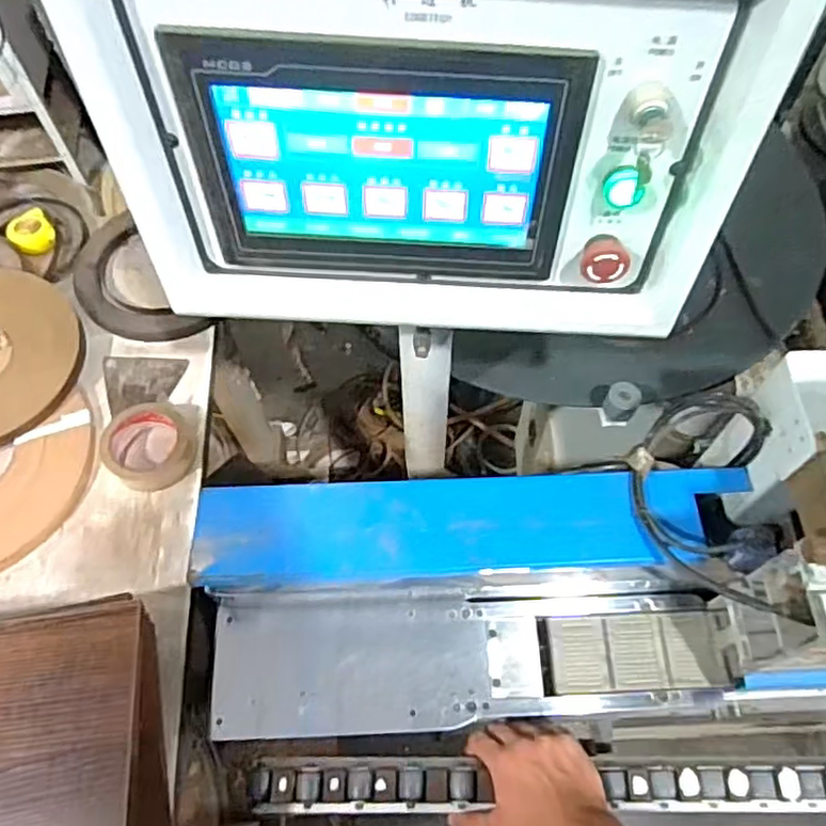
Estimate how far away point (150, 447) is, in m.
0.804
